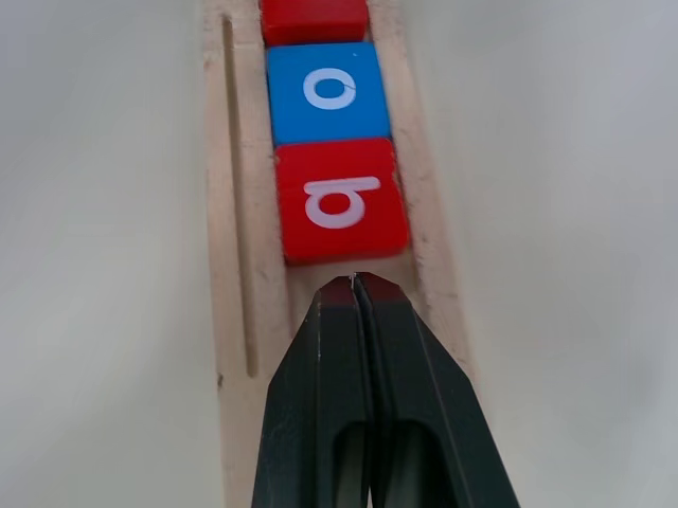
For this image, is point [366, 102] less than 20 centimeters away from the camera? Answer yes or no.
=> Yes
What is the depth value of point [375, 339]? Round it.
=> Around 7 centimeters
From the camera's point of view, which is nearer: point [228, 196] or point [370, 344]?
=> Point [370, 344]
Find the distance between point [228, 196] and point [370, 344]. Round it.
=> Around 6 centimeters
